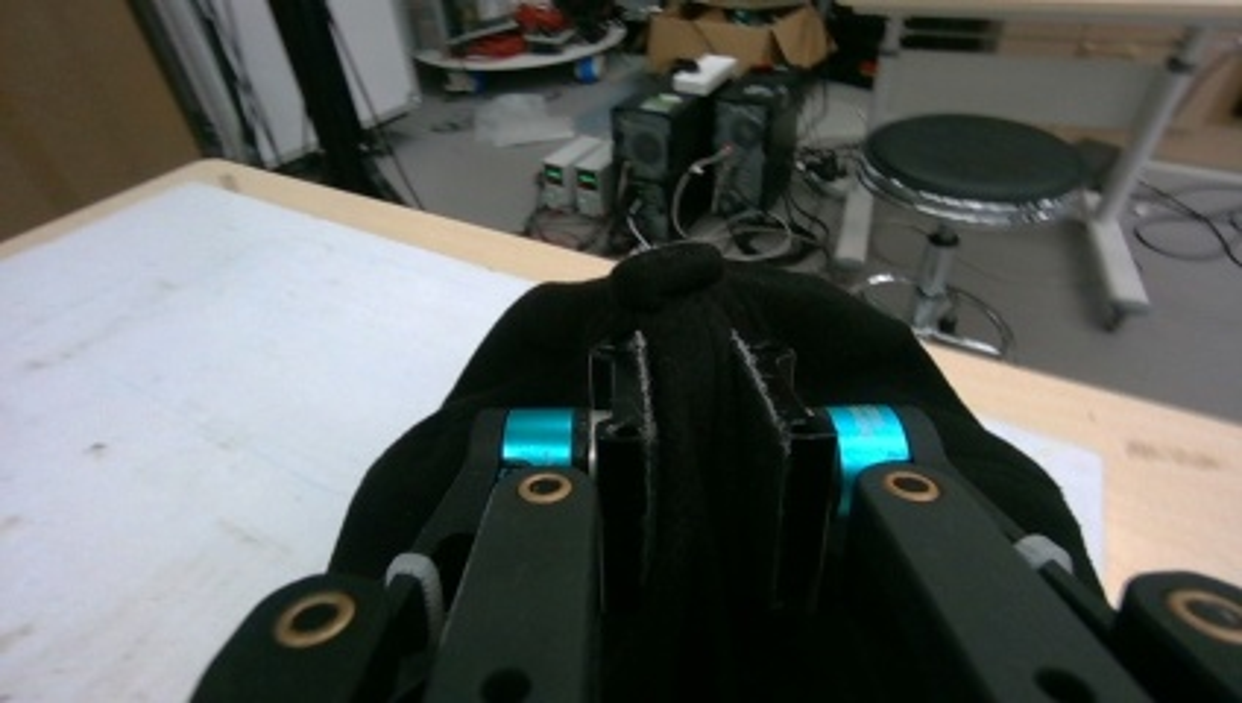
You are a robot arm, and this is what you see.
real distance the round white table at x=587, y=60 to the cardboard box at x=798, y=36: 964 millimetres
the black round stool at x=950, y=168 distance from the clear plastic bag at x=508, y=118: 2043 millimetres
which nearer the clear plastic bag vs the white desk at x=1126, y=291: the white desk
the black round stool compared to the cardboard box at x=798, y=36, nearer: the black round stool
